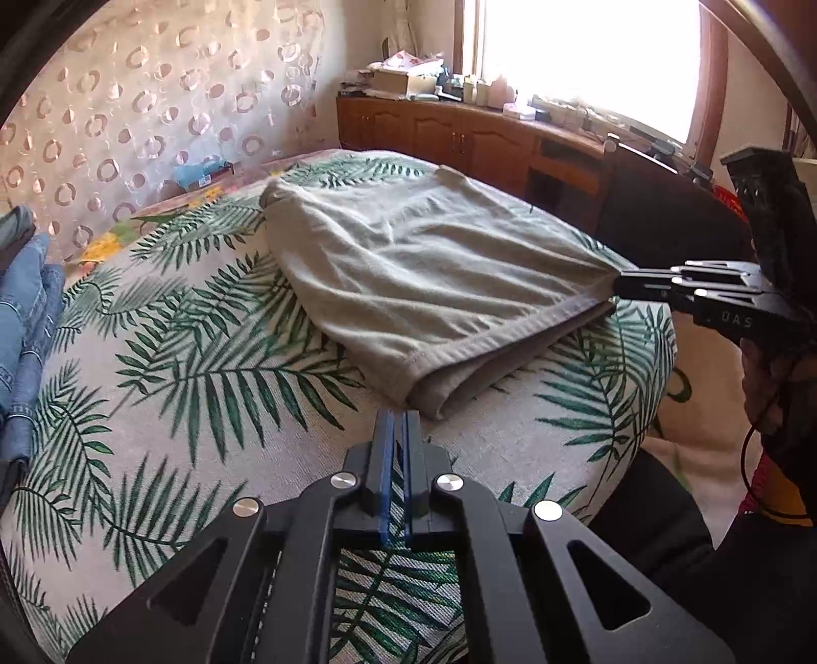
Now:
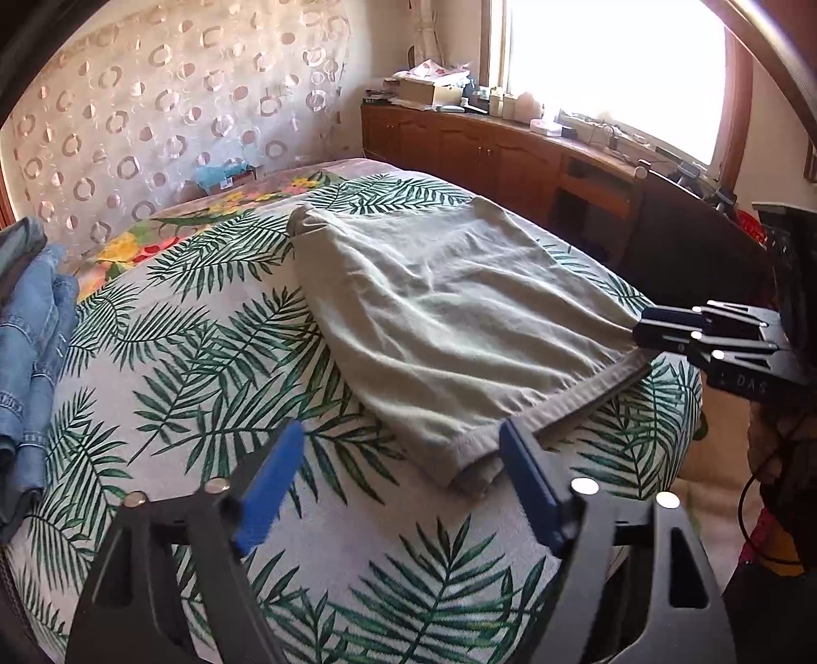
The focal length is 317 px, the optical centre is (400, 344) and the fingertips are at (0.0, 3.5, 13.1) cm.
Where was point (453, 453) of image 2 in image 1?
[409, 365]
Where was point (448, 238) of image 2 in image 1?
[409, 202]
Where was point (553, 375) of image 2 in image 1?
[511, 305]
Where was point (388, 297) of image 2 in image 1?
[348, 245]
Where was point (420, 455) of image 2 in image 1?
[377, 375]
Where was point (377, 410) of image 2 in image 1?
[336, 336]
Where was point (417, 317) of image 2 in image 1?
[375, 260]
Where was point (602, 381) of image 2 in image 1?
[563, 310]
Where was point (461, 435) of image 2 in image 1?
[417, 350]
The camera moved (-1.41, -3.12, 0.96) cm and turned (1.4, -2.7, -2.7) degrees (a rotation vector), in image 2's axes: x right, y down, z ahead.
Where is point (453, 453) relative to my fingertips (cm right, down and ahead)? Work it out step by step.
Match in image 1: (409, 365)
Lens distortion: small
Corrected for the turn = (409, 365) rotated by (-1.4, 2.7, 2.7) degrees = (423, 374)
Disparity in y = 374 - 453 = -79 px
Pixels from centre = 374 - 344 = 30 px
Depth = (focal length × move down - pixels from centre × move ahead) / disparity = (317 × (-3.12) - 30 × 0.96) / (-79) = (-989.04 - 28.8) / (-79) = -1017.84 / (-79) = 12.9 cm
Right of the camera ≈ 2.3 cm
Down from the camera ≈ 4.7 cm
From the fingertips = (right, down, depth) - fingertips = (2.3, 4.7, 12.9) - (0.0, 3.5, 13.1) = (2.3, 1.2, -0.2) cm
Would closing now pinch that exact spot? maybe
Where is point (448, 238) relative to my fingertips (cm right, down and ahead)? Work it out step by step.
Match in image 1: (409, 202)
Lens distortion: too large to triangulate
Depth by eye ≈ 27.5 cm
Right of the camera ≈ 4.4 cm
Down from the camera ≈ -9.6 cm
From the fingertips = (right, down, depth) - fingertips = (4.4, -9.6, 27.5) - (0.0, 3.5, 13.1) = (4.4, -13.1, 14.4) cm
Would closing now pinch that exact spot? no
